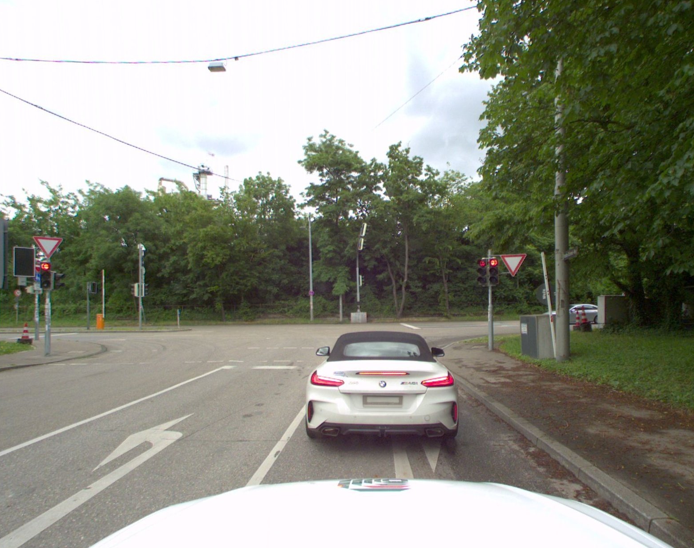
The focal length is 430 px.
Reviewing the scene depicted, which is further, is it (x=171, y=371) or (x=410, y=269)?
(x=410, y=269)

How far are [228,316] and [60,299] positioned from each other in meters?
17.3

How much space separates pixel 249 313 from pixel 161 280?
1413 centimetres

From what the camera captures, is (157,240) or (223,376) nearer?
(223,376)

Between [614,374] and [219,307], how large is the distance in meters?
36.2

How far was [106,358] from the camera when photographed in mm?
15182

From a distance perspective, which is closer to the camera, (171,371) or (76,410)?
(76,410)

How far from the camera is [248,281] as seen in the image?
39.9 m

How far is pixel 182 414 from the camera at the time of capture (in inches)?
259

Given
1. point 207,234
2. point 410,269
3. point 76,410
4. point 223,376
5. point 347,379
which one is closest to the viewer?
point 347,379

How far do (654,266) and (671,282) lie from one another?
866 mm

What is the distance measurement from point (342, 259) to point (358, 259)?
318cm

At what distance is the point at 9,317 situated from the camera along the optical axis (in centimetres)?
4205

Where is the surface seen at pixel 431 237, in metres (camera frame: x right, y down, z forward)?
(8.28, -3.43, 42.14)

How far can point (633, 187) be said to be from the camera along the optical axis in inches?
215

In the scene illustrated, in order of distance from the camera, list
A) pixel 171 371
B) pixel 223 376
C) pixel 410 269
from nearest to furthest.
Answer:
pixel 223 376, pixel 171 371, pixel 410 269

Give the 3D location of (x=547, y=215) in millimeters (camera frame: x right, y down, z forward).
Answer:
(4605, -1308, 9878)

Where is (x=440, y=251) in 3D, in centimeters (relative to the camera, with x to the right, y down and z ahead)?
(873, -196, 4014)

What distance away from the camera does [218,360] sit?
1361 centimetres

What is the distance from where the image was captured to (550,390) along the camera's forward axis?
24.6 ft

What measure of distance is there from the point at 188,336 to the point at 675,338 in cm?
2389

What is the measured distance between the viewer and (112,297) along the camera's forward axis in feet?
141

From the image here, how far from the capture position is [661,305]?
1869 cm
